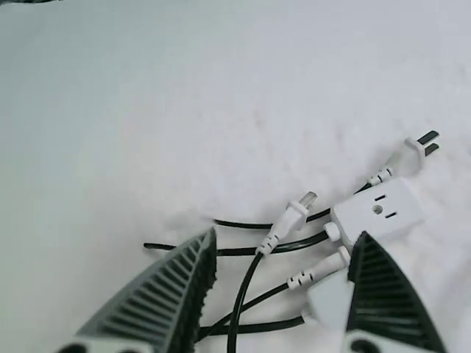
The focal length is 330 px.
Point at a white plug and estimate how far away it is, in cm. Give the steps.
Pixel: (386, 209)
Endpoints: (327, 233), (416, 199)
Apparent span = √((416 - 327)² + (233 - 199)²) = 95 px
Physical span ≈ 5.5 cm
Distance from the camera = focal length · physical span / apparent span = 330 · 5.5 / 95 = 19.1 cm
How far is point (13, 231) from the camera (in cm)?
26.9
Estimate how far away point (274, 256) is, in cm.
21.2
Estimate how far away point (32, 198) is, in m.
0.28
